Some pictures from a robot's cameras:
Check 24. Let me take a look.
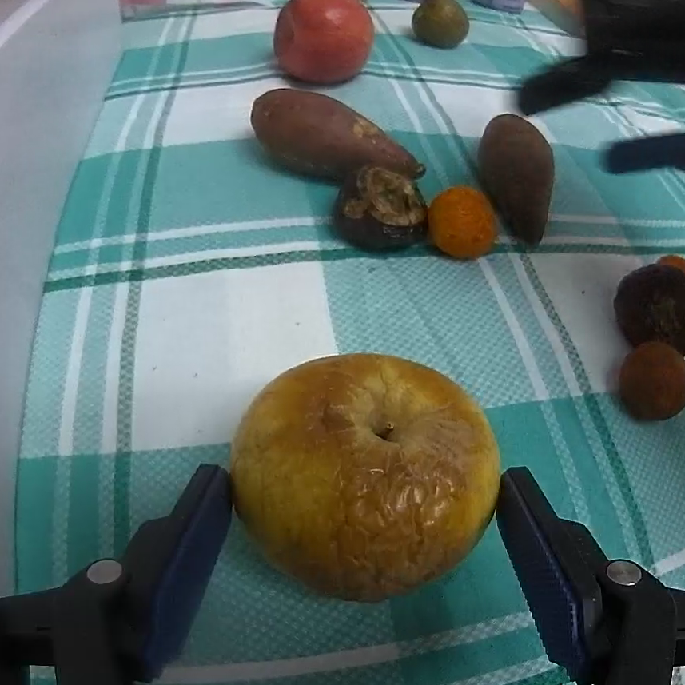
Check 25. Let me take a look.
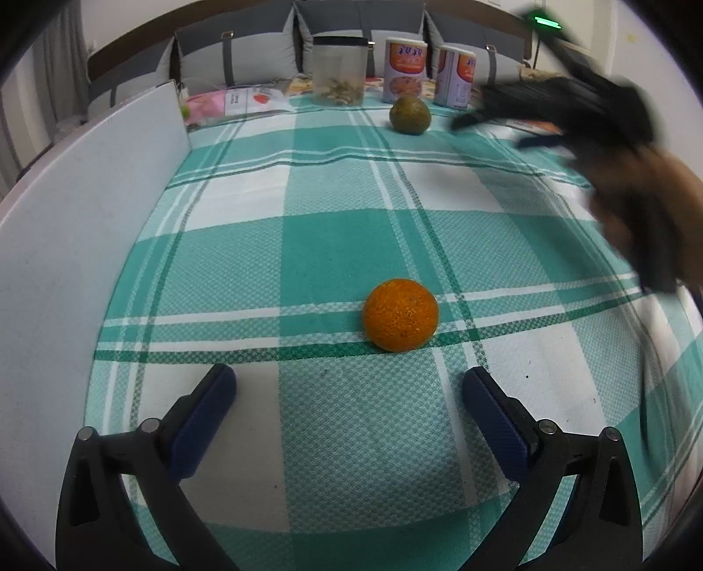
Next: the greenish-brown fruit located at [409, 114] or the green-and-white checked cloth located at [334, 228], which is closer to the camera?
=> green-and-white checked cloth
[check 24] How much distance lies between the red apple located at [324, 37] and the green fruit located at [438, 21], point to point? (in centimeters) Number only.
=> 14.0
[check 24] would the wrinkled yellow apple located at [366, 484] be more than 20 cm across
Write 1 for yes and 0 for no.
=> 0
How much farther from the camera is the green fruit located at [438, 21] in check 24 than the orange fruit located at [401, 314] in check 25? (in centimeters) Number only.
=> 23.6
